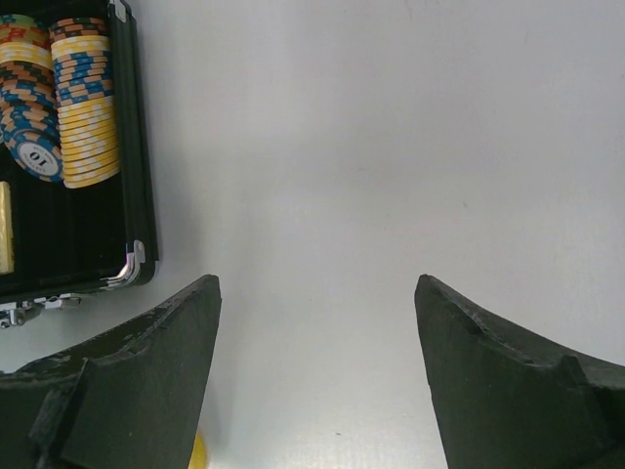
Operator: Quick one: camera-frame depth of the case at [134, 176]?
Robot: 278 millimetres
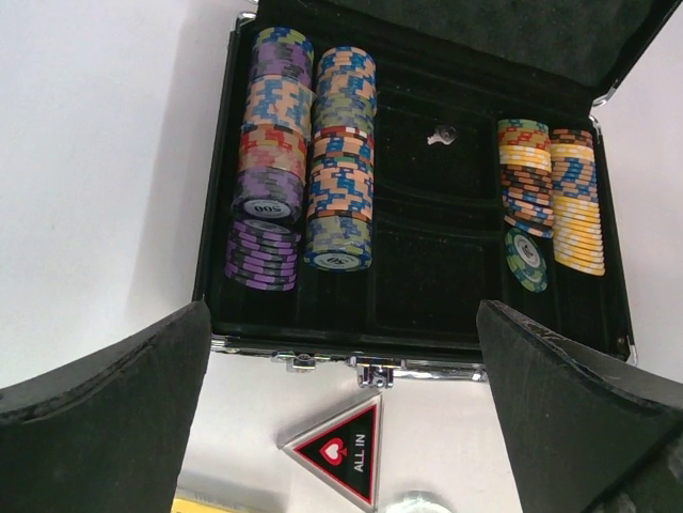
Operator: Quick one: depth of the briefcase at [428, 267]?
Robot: 315 millimetres
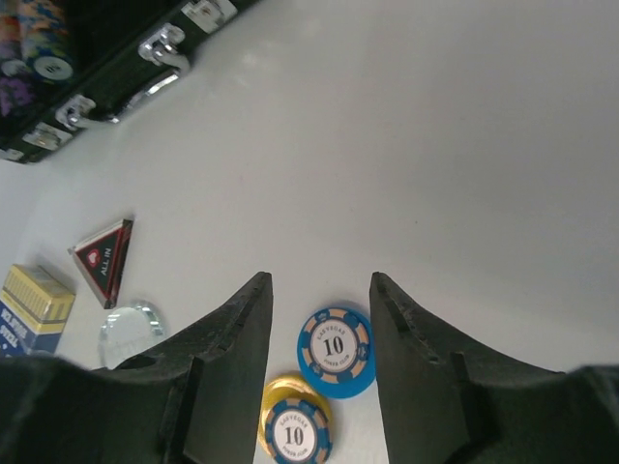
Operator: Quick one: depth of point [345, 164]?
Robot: 248 millimetres
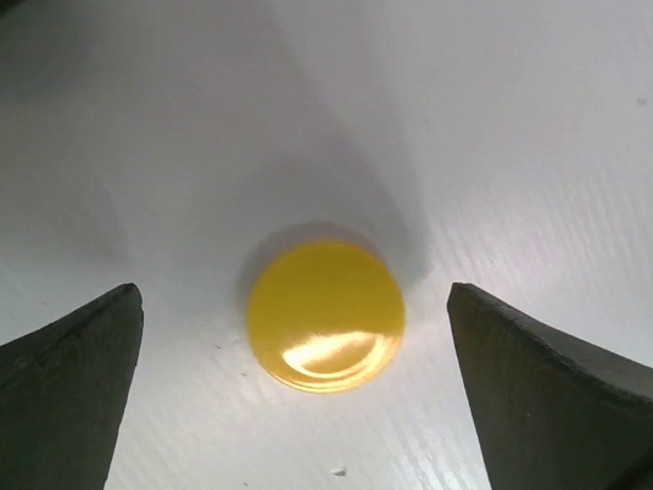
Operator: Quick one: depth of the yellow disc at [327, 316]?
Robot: 164 millimetres
